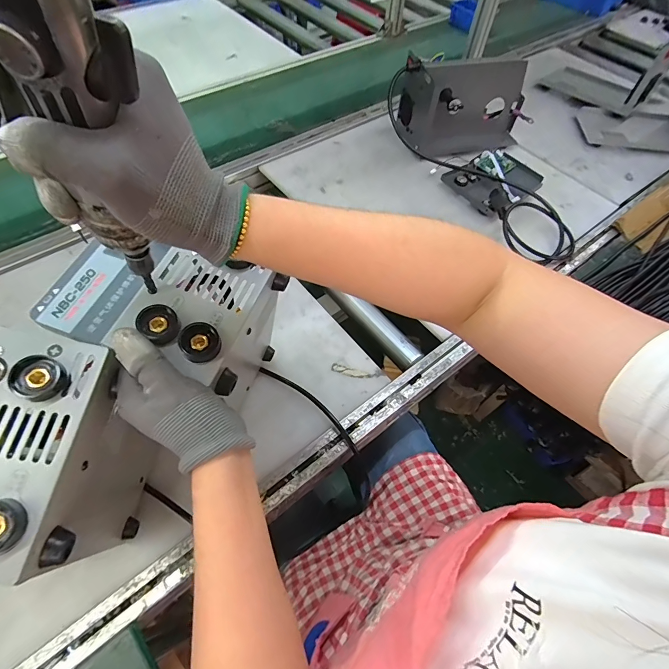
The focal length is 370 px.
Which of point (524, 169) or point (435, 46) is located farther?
point (435, 46)

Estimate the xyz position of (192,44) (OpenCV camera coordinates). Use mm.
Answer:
(-460, -937, 1208)

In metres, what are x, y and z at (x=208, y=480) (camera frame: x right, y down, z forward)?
(-0.090, 0.104, 0.267)

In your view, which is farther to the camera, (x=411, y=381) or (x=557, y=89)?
(x=557, y=89)

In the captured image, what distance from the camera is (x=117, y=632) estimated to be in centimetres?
41.2

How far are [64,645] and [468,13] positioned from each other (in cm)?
179.1

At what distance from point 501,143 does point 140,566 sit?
3.752 ft

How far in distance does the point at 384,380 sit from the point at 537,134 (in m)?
0.80

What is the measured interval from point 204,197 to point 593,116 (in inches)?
49.36

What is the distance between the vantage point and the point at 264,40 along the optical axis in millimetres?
1137

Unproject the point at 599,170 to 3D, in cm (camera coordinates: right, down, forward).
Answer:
(66.4, -41.0, 93.6)

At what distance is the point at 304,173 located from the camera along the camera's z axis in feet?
2.88

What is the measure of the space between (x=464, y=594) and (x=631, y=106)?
4.385 feet

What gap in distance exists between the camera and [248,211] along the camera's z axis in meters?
0.22

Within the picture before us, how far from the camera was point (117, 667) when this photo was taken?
0.39m

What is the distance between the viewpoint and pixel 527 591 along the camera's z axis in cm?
20.8

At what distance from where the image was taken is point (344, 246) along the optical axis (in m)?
0.25

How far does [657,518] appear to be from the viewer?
0.19 m

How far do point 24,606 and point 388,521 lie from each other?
18.80 inches

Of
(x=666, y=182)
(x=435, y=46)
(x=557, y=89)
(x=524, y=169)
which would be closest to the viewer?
(x=524, y=169)

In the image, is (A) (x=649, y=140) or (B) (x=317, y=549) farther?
(A) (x=649, y=140)

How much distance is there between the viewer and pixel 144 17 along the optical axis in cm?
133.1

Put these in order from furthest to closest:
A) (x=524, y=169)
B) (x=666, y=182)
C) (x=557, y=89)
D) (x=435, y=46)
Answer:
(x=435, y=46)
(x=557, y=89)
(x=666, y=182)
(x=524, y=169)
